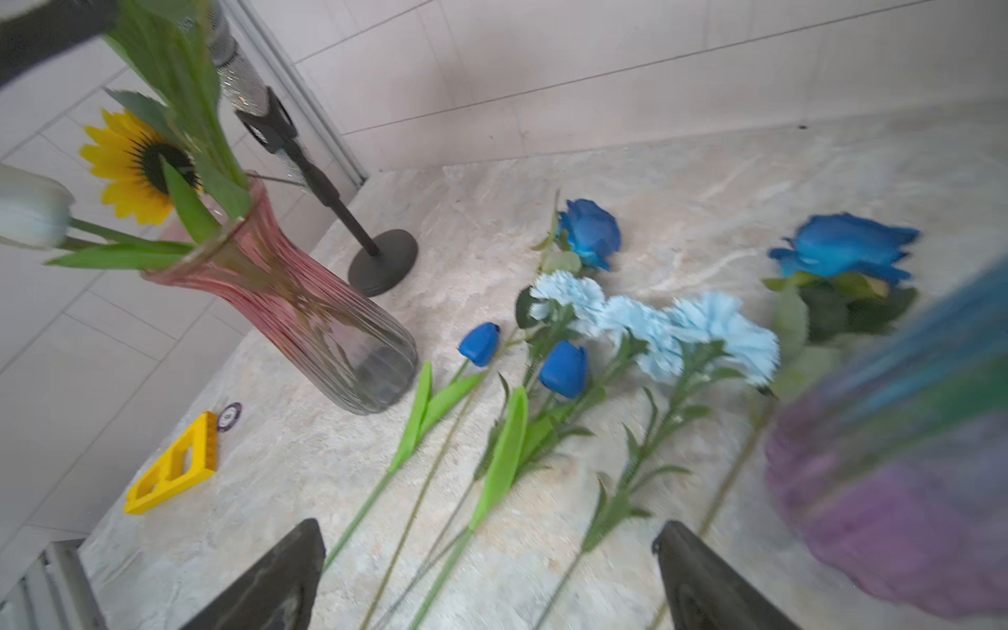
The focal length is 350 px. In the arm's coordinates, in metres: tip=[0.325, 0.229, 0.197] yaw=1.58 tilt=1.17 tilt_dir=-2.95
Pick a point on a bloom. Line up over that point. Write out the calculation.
Bloom: pixel (593, 237)
Where the gripper would land: (604, 590)
Offset right in the image ≈ 0.045 m (measured parallel to the ground, though from here the point appears left of the landing spot)
Offset up in the image ≈ 0.255 m
Image right, in the arm's axes = (cos(yaw), sin(yaw)) = (cos(1.58), sin(1.58)) = (-0.009, 1.000)
Image up, in the arm's axes = (-sin(yaw), cos(yaw)) = (-1.000, -0.009)
Move = offset right × image right + offset up × image up = 0.045 × (-0.009, 1.000) + 0.255 × (-1.000, -0.009) = (-0.255, 0.043) m
New position = tip + move = (0.325, 0.229) + (-0.255, 0.043) = (0.070, 0.272) m
Length of the move = √((-0.255)² + 0.043²) = 0.259 m
Lined up to begin with (within 0.02 m)? 0.259 ≥ 0.02, so no
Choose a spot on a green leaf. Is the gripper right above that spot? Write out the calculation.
Green leaf: pixel (502, 471)
Where the gripper would land: (604, 590)
Offset right in the image ≈ -0.058 m
Offset up in the image ≈ 0.069 m
Image right, in the arm's axes = (cos(yaw), sin(yaw)) = (cos(1.58), sin(1.58)) = (-0.009, 1.000)
Image up, in the arm's axes = (-sin(yaw), cos(yaw)) = (-1.000, -0.009)
Move = offset right × image right + offset up × image up = -0.058 × (-0.009, 1.000) + 0.069 × (-1.000, -0.009) = (-0.068, -0.059) m
New position = tip + move = (0.325, 0.229) + (-0.068, -0.059) = (0.257, 0.170) m
Length of the move = √((-0.068)² + (-0.059)²) = 0.090 m
Lined up (within 0.02 m)? 0.090 ≥ 0.02, so no
